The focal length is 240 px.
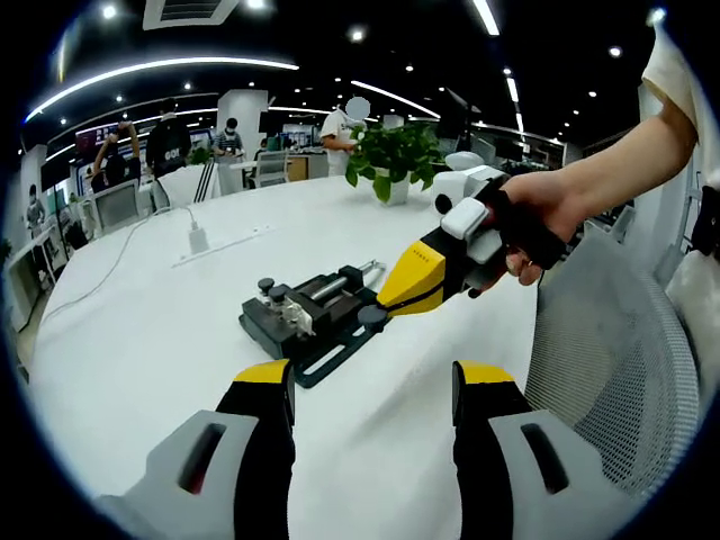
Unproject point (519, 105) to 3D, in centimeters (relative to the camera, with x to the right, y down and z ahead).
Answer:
(338.3, -352.5, 363.2)

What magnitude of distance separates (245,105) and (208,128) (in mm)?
1029

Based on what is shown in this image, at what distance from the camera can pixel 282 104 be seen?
15.826 ft

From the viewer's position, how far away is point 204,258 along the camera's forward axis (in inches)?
15.95

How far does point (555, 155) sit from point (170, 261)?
6.902m

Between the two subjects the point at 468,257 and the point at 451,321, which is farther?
the point at 451,321

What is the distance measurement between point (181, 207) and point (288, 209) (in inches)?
23.09

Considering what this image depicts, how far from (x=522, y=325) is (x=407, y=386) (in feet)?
0.659

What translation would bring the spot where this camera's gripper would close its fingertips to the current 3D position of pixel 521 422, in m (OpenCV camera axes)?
(0.044, -0.009, -0.066)

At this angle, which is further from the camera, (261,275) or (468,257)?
(261,275)

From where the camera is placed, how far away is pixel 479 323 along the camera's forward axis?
0.288m

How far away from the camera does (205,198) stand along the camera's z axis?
904 millimetres

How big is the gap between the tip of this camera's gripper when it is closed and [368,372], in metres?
0.114

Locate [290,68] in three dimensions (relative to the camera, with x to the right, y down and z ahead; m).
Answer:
(-1.600, -4.056, 3.526)

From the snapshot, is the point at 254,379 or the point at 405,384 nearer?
the point at 254,379

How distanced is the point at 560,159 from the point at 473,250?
6678 mm

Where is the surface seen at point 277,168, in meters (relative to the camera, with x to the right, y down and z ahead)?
(-1.235, -1.296, 2.912)

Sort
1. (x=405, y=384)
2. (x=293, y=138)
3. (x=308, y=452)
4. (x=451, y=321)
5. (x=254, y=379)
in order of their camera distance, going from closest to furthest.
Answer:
(x=254, y=379) → (x=308, y=452) → (x=405, y=384) → (x=451, y=321) → (x=293, y=138)

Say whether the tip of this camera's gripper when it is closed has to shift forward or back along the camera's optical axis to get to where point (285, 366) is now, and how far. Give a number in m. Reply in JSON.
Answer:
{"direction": "back", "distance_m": 0.019}

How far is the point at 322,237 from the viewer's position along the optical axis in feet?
1.719

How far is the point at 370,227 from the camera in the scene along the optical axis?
23.40 inches

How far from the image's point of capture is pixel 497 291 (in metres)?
0.358

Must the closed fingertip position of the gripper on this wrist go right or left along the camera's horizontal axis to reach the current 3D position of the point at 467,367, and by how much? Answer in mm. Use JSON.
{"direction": "right", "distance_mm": 40}

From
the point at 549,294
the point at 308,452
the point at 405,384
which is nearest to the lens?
the point at 308,452

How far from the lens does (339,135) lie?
1500 millimetres

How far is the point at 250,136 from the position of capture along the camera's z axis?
4.470m

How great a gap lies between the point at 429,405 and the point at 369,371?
6.8cm
